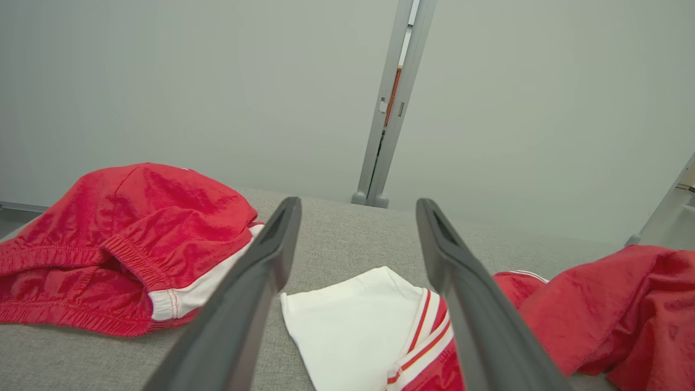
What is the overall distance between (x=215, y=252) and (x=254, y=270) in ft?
0.618

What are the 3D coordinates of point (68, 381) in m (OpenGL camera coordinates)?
(-0.189, -0.127, -0.184)

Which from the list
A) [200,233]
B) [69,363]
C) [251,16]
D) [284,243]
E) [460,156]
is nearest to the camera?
[284,243]

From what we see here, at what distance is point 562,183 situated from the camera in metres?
0.846

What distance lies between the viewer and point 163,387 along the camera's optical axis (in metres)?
0.050

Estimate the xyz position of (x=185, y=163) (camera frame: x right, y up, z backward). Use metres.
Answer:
(-0.418, 0.083, -0.740)

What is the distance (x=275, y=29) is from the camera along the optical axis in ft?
2.040

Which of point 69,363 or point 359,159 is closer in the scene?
point 69,363

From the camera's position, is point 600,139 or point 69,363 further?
point 600,139

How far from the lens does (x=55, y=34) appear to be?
58.7 cm

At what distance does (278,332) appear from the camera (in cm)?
24.3

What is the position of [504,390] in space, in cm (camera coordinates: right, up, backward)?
(2.9, -3.6, -5.2)

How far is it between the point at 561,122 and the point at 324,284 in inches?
31.99

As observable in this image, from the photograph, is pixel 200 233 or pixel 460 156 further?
pixel 460 156

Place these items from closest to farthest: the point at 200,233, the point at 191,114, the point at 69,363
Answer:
the point at 69,363 < the point at 200,233 < the point at 191,114

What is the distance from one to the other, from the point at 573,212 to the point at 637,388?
32.66 inches

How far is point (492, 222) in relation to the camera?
2.928 ft

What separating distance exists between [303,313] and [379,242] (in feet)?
0.517

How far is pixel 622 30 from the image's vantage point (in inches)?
25.98

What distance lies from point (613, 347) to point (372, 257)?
238 mm

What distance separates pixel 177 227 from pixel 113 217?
54 millimetres

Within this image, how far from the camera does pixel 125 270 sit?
251mm

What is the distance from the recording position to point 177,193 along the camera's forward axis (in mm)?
292
